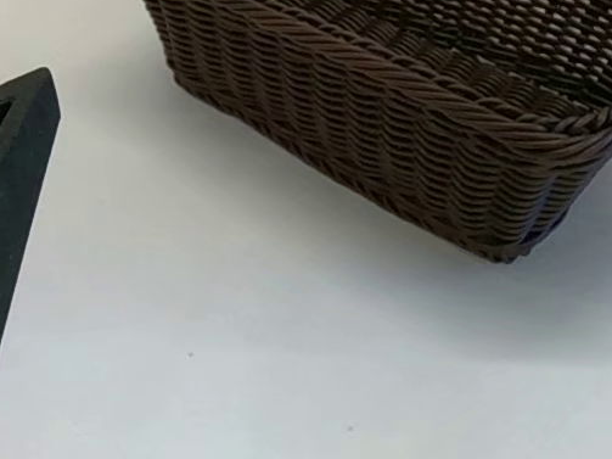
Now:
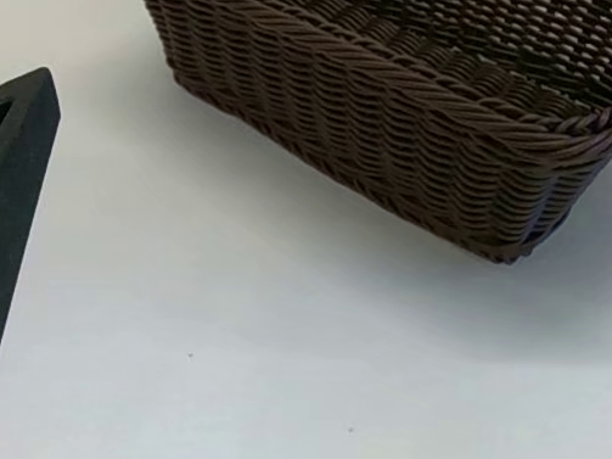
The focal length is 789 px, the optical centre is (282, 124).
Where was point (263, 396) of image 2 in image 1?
[263, 395]
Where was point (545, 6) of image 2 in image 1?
[544, 7]
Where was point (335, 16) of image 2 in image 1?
[334, 17]
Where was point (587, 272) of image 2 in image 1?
[585, 271]
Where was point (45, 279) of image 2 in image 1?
[46, 279]
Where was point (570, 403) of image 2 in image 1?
[568, 402]
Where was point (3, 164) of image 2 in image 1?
on the gripper
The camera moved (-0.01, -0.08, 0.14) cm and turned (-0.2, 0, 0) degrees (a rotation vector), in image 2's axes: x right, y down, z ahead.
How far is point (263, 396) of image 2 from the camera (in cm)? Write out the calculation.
Match in image 1: (263, 395)
Lens distortion: small
With the camera's turn undone = (263, 395) rotated by (0.2, 0, 0) degrees = (263, 392)
Parallax in y = 392 - 396 = -4 px, too small to triangulate
Estimated depth ≈ 29.5 cm
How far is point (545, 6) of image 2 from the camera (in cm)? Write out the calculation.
Match in image 1: (544, 7)
Lens distortion: small
With the camera's turn undone = (544, 7) rotated by (0.2, 0, 0) degrees = (544, 4)
Parallax in y = 4 - 6 = -2 px, too small to triangulate
Estimated depth ≈ 43.8 cm
